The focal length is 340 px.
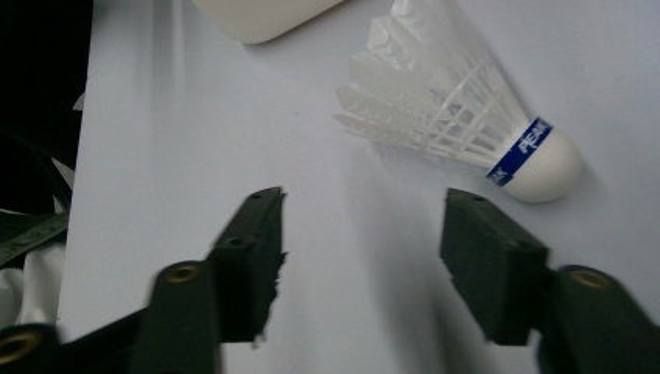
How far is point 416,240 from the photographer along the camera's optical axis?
0.133m

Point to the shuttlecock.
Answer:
(459, 117)

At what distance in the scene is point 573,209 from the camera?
11.7 cm

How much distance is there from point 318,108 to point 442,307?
11.2 centimetres

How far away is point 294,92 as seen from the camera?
0.188 metres

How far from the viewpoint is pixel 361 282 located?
0.441ft

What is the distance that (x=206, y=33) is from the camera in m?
0.243

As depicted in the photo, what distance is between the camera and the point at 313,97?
0.595 feet

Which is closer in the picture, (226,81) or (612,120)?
(612,120)

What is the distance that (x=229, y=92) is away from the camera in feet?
0.686

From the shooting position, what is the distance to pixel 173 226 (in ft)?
0.605

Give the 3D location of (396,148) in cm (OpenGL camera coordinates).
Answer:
(3.0, 1.8, -15.1)

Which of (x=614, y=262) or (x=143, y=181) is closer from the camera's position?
(x=614, y=262)

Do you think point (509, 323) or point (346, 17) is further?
point (346, 17)

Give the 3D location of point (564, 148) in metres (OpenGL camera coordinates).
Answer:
(0.076, 0.013, -0.108)

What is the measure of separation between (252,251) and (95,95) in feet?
0.917

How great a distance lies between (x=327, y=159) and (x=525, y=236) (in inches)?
4.05

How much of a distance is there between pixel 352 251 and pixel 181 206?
10.5cm
